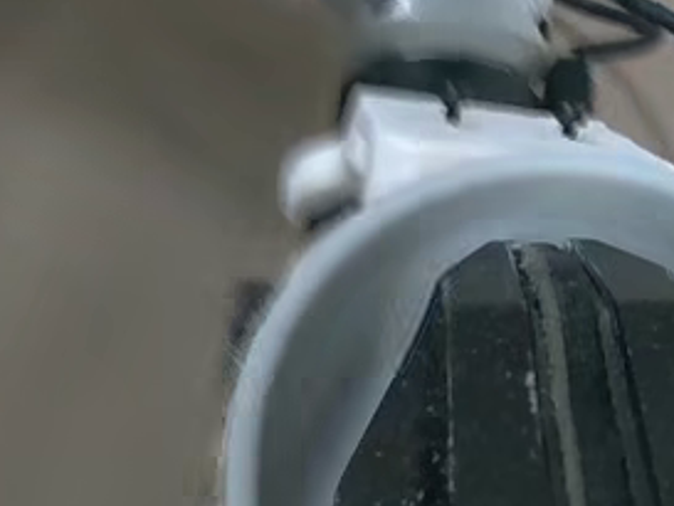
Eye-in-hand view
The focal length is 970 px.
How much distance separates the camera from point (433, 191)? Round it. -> 10cm
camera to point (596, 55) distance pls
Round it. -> 28cm
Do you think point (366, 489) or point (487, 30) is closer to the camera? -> Point (366, 489)
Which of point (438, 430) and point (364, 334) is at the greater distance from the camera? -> Point (364, 334)
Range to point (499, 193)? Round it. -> 10cm
